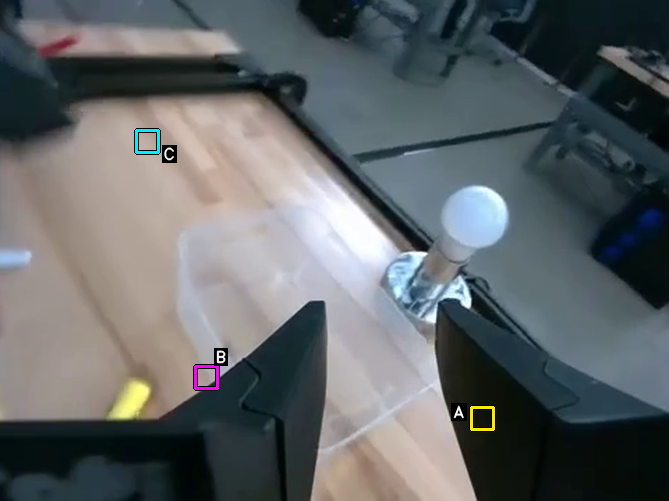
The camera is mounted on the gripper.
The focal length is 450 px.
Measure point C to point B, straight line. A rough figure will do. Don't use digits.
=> Thirty-one centimetres.
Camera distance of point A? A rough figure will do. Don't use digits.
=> Eight centimetres.
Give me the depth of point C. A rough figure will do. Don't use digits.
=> Fifty-three centimetres.
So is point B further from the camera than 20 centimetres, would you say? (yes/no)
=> Yes.
